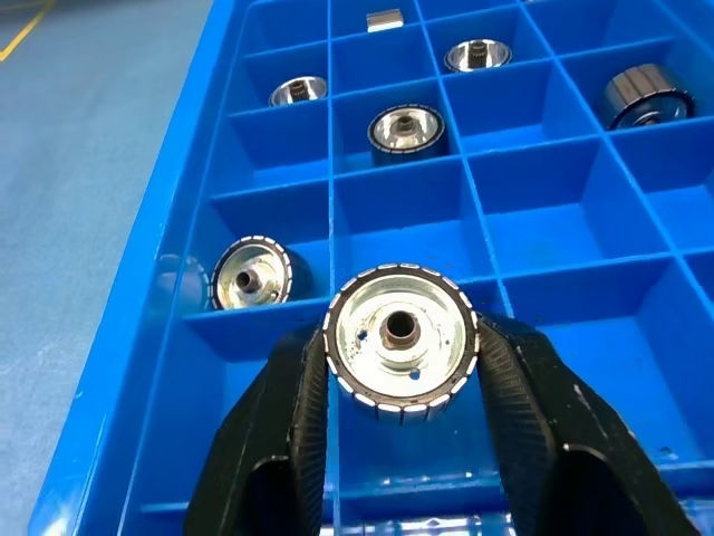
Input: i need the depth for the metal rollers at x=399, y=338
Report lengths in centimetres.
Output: roughly 10.2 cm
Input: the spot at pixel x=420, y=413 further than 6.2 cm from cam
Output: yes
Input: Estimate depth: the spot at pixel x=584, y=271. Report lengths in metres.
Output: roughly 0.130 m
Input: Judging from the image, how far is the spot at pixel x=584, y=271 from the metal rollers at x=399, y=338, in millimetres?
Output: roughly 65 mm
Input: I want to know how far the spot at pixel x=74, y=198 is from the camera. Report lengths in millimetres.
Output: roughly 258 mm
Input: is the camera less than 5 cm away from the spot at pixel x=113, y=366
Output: no
